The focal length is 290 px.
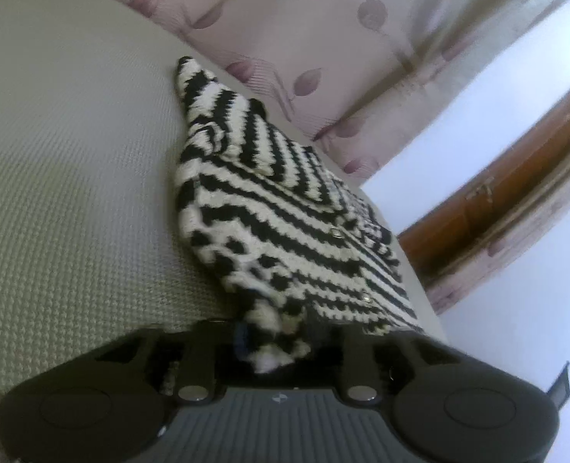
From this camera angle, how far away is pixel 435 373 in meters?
0.061

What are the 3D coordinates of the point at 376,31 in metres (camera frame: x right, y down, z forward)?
(0.210, -0.461, 0.520)

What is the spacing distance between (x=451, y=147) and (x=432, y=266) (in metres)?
0.842

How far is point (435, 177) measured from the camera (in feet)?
3.226

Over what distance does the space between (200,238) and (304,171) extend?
0.806 ft

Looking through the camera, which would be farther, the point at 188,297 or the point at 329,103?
the point at 329,103

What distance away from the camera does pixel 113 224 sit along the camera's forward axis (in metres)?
0.128

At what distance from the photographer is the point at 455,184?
1038 mm

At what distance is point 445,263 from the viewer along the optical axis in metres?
1.450

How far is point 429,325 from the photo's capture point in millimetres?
559

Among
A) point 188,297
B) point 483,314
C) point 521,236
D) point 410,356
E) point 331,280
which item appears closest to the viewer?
point 410,356

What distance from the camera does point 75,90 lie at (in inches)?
5.93

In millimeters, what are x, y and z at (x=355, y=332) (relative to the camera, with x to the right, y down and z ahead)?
(24, 34, 90)

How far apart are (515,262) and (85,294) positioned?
6.786 feet

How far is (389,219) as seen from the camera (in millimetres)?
1103

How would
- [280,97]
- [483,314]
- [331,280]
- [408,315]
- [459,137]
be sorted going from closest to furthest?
[331,280], [408,315], [280,97], [459,137], [483,314]

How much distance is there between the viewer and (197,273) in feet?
0.510

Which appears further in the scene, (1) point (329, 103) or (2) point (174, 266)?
(1) point (329, 103)

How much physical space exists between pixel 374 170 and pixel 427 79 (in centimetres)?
35.8

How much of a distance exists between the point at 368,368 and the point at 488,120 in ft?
3.730

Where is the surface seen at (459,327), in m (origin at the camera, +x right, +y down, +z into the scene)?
(1.160, 0.623, 1.576)

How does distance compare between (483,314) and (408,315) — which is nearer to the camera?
(408,315)

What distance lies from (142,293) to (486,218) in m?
1.645
